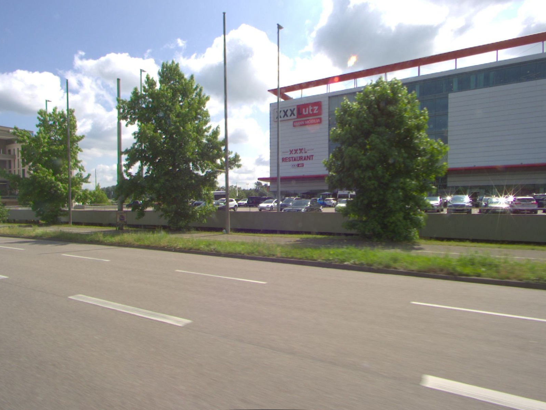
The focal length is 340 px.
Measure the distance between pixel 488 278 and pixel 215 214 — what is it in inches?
836

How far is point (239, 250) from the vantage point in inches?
451

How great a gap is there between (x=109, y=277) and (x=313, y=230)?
1607 cm

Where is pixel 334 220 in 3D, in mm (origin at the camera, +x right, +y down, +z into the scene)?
(3964, 958, 21677)

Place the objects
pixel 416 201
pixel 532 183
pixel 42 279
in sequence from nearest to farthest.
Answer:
pixel 42 279
pixel 416 201
pixel 532 183

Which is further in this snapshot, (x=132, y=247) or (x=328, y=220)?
(x=328, y=220)

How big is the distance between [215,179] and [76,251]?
33.1 feet

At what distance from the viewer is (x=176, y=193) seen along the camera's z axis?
2059cm

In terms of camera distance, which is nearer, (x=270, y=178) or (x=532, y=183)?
(x=532, y=183)

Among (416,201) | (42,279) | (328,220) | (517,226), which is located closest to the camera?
(42,279)

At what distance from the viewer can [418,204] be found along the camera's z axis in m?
13.2

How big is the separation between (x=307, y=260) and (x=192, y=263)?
345cm

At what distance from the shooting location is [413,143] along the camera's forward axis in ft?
45.5

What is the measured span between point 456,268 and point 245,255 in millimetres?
6106

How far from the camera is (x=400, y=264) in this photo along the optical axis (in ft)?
29.2

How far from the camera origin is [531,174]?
58801 mm

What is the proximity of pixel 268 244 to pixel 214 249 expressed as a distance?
78.5 inches

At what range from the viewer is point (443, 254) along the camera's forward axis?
936cm

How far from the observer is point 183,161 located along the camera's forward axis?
22167 millimetres

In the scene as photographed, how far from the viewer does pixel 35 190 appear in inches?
1158

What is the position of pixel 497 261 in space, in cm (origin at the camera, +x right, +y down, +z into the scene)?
(552, 134, 836)

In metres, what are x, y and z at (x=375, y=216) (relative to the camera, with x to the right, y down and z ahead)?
(4.28, 0.46, 14.06)

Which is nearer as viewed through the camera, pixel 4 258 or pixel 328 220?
pixel 4 258
